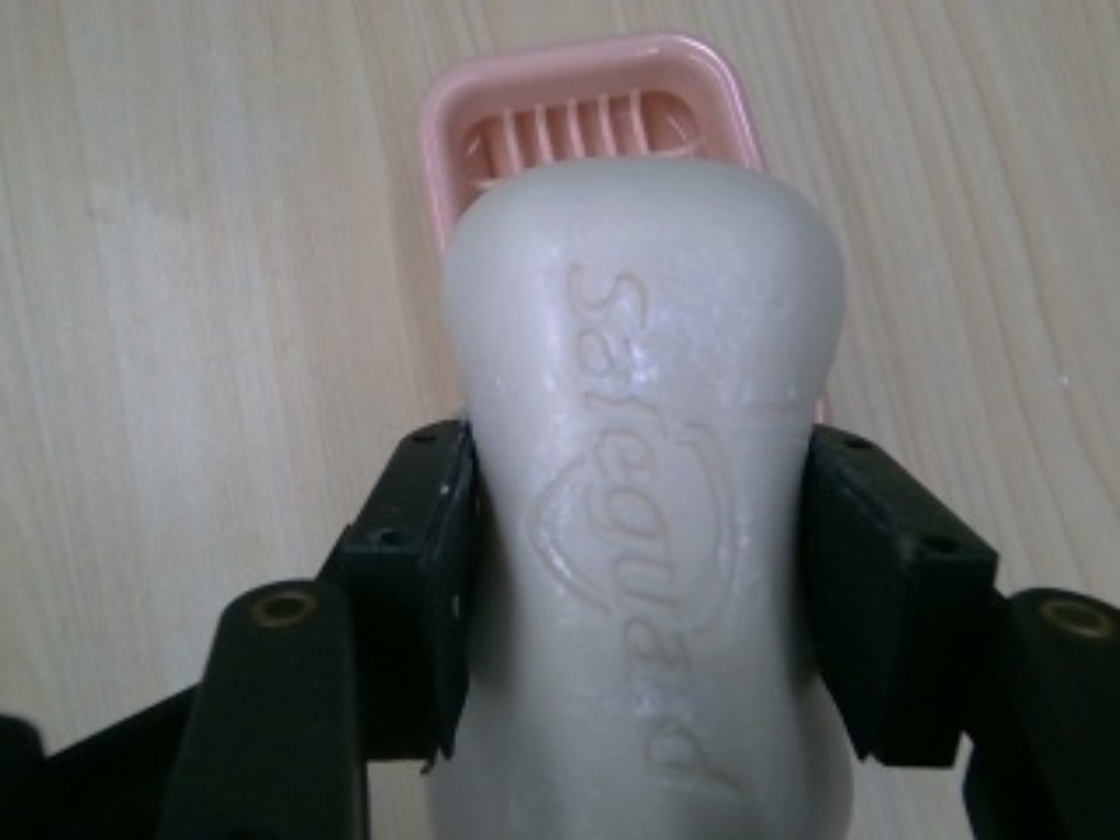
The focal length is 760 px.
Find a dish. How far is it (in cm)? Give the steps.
Position in the image: (586, 110)
Edges: (421, 161), (738, 87)
Apparent span = sqrt((738 - 421)**2 + (161 - 87)**2) = 326 px
True span ~ 8.2 cm
Distance = focal length * true span / apparent span = 760 * 8.2 / 326 = 19.1 cm
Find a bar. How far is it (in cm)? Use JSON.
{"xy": [649, 435], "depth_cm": 7.0}
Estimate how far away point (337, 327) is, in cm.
21.1
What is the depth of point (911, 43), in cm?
23.5
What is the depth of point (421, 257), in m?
0.215
